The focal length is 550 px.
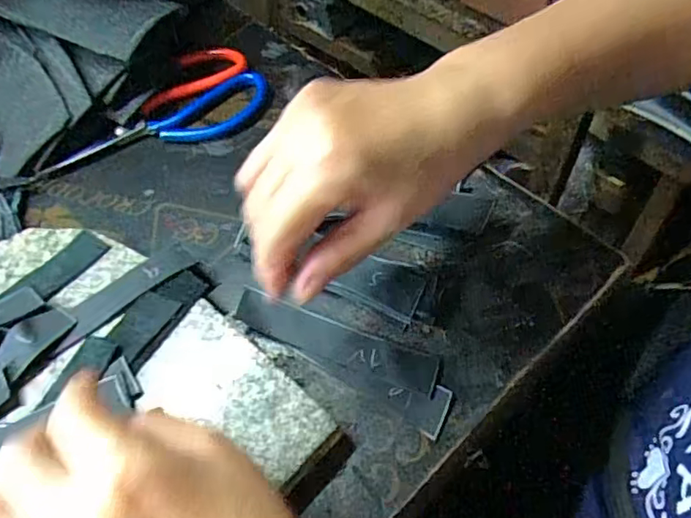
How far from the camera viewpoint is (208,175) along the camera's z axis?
1.367ft

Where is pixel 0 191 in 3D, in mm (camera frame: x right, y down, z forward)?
(-264, -52, 421)

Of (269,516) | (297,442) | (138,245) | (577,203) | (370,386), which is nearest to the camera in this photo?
(269,516)

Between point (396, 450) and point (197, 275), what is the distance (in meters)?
0.159

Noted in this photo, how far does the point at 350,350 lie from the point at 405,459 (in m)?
0.067

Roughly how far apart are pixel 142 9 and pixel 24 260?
0.710ft

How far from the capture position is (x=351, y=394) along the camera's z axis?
1.008 feet

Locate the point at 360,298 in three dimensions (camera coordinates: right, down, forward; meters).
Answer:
(0.009, 0.024, 0.333)

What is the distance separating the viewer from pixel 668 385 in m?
0.327

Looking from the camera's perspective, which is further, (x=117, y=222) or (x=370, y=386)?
(x=117, y=222)

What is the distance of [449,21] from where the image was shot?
0.966m

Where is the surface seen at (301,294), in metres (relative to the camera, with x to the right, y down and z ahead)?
(-0.020, 0.016, 0.247)

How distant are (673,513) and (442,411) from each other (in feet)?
0.397

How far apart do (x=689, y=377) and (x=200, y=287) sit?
0.294 m

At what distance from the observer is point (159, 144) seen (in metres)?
0.440

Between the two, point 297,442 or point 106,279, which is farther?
point 106,279

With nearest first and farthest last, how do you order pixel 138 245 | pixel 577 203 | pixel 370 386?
pixel 370 386
pixel 138 245
pixel 577 203

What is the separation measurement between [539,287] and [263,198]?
0.602 ft

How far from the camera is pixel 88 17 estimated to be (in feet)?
1.394

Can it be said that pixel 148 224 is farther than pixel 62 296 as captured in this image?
Yes

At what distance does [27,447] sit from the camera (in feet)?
0.702

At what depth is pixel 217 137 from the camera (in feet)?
1.427

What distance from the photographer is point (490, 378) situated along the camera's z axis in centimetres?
30.1
